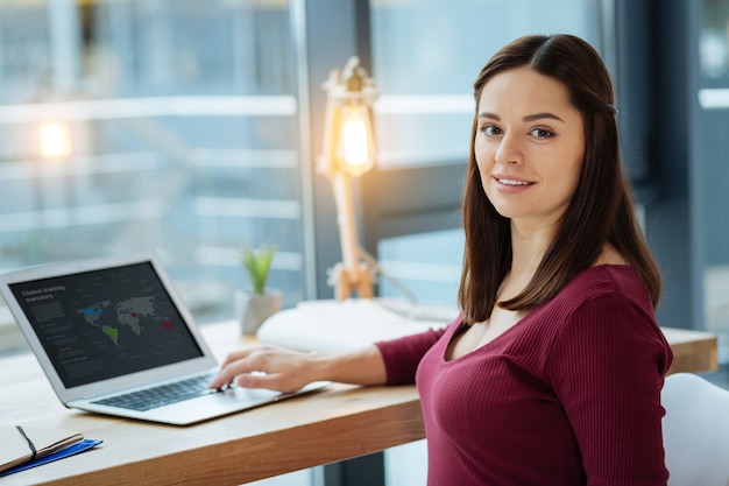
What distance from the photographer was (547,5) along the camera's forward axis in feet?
11.1

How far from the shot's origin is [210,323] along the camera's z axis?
287cm

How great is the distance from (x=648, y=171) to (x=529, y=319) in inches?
89.6

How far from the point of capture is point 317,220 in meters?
2.85

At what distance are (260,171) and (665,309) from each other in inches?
58.3

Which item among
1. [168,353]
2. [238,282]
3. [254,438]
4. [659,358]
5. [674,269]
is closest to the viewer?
[659,358]

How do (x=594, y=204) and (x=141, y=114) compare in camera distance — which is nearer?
(x=594, y=204)

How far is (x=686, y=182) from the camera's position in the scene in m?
3.51

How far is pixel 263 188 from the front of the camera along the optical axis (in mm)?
2938

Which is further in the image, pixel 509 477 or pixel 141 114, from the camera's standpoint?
pixel 141 114

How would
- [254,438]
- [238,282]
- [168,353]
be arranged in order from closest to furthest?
[254,438] → [168,353] → [238,282]

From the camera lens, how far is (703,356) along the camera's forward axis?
2.10 metres

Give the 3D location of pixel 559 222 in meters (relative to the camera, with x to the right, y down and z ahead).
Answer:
(0.26, -0.03, 1.53)

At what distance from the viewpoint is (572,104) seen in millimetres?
1475

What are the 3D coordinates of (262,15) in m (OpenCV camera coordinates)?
(-0.26, -0.57, 2.85)

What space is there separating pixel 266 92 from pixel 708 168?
1.52m

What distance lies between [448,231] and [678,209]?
2.91 feet

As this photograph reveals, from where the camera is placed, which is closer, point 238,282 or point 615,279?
point 615,279

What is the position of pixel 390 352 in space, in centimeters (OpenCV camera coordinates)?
(4, 18, 188)

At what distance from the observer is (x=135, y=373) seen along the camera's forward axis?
1887 millimetres

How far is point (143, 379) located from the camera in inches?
74.4

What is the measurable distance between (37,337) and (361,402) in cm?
53

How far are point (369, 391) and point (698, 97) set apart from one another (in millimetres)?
2059
